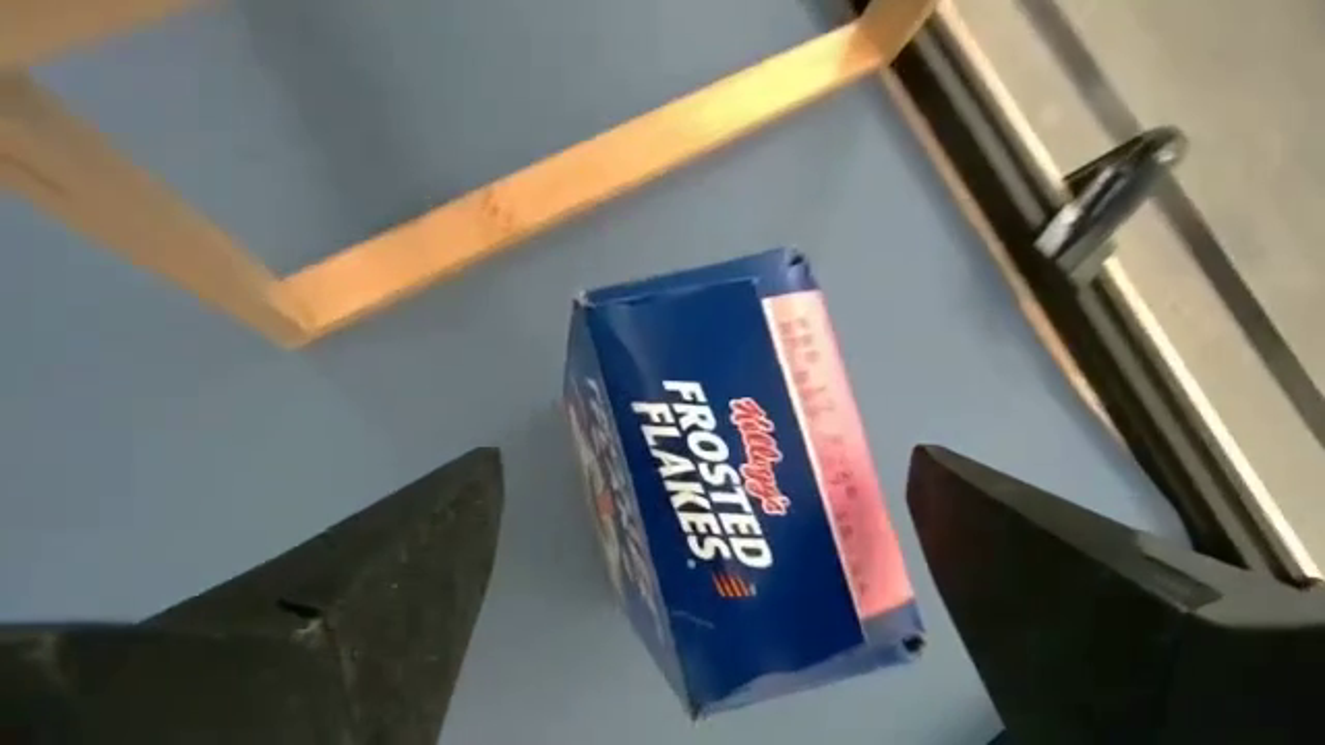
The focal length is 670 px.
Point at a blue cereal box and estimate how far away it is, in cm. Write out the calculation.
Pixel: (756, 572)
Edge pixels: (675, 277), (790, 689)
Span in pixels = sqrt((790 - 675)^2 + (689 - 277)^2) = 428 px
Real span ≈ 6.3 cm
Depth = focal length * real span / span in pixels = 670 * 6.3 / 428 = 9.9 cm
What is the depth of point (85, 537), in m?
0.20
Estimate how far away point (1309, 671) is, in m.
0.05
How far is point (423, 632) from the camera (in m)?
0.07
